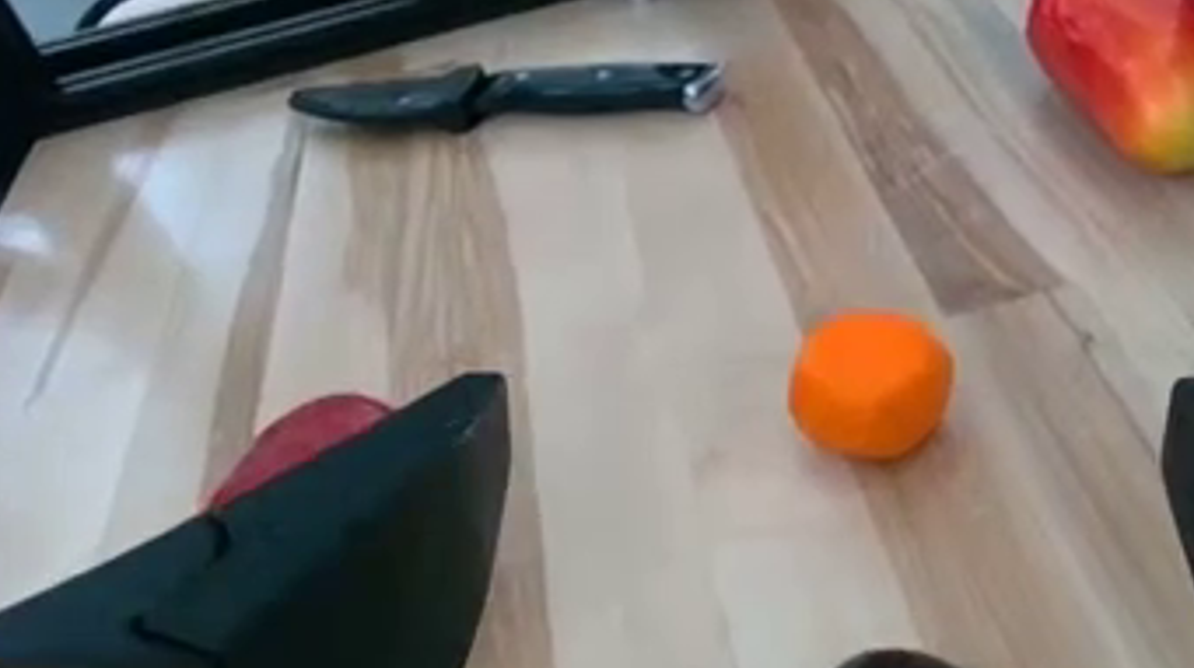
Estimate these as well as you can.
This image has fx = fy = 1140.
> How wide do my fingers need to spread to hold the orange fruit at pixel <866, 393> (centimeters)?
4.1
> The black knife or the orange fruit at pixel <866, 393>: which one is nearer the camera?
orange fruit
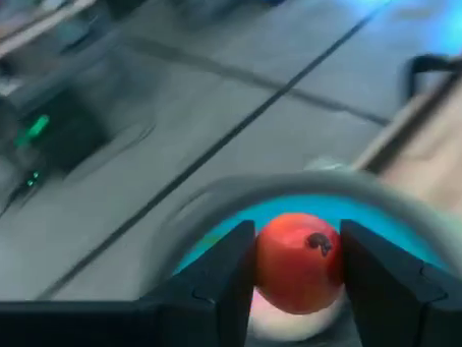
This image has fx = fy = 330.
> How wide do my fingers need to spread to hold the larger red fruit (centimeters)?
2.4
